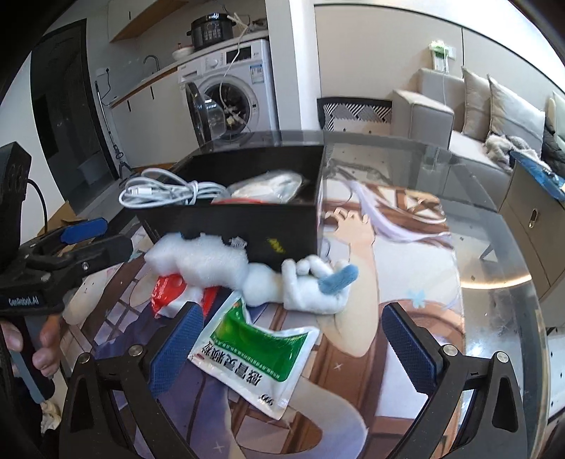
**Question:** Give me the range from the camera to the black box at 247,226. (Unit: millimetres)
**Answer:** About 157 mm.

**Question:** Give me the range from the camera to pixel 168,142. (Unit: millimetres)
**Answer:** About 1424 mm.

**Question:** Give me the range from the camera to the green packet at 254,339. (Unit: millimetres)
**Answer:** About 132 mm.

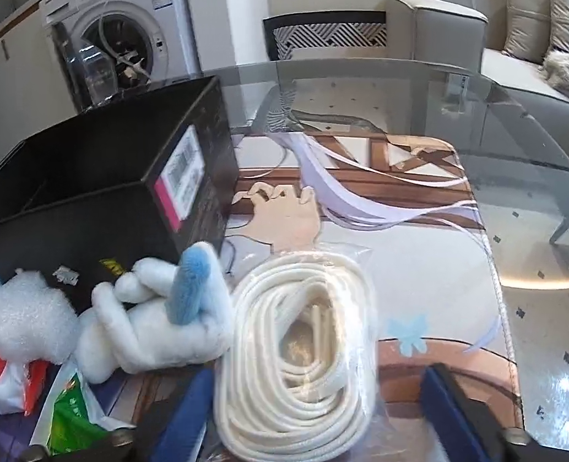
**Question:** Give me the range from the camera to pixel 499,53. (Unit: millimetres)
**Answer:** About 980 mm.

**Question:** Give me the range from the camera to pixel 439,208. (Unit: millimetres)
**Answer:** About 183 mm.

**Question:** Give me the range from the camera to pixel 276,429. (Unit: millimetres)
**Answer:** About 97 mm.

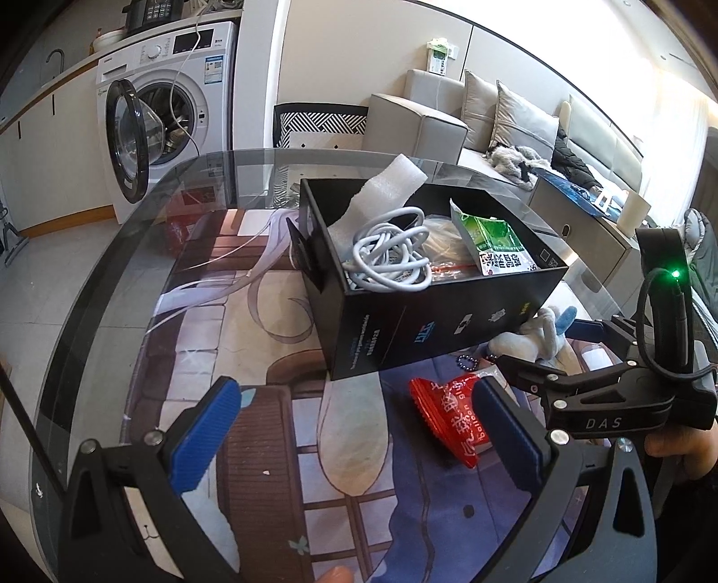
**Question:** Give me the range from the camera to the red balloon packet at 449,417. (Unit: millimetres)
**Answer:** About 130 mm.

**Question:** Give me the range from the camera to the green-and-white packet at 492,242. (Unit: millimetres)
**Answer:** About 175 mm.

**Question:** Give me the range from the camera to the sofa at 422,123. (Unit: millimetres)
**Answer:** About 747 mm.

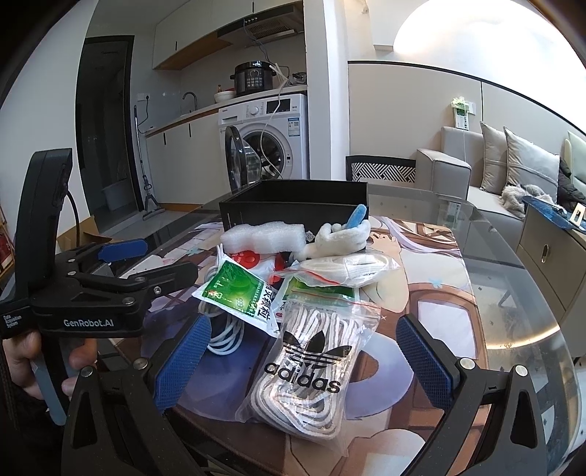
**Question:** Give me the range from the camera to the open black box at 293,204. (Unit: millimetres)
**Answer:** About 235 mm.

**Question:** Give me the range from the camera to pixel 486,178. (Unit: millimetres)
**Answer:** About 1003 mm.

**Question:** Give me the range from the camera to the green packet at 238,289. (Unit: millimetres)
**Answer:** About 166 mm.

